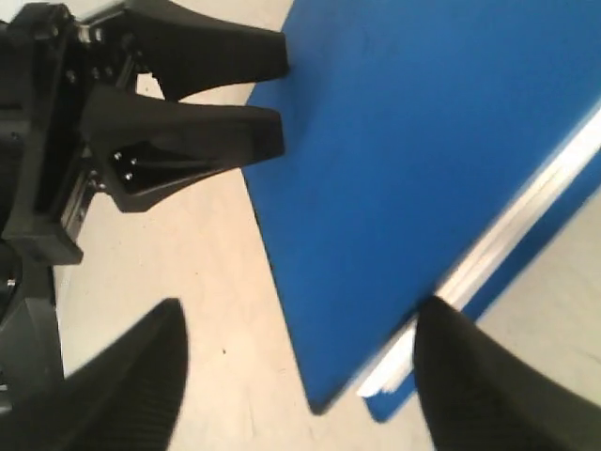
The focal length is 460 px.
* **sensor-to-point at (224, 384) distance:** 259 millimeters
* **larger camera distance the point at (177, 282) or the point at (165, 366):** The point at (177, 282)
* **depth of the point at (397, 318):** 111 millimeters
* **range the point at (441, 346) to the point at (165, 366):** 54 millimeters
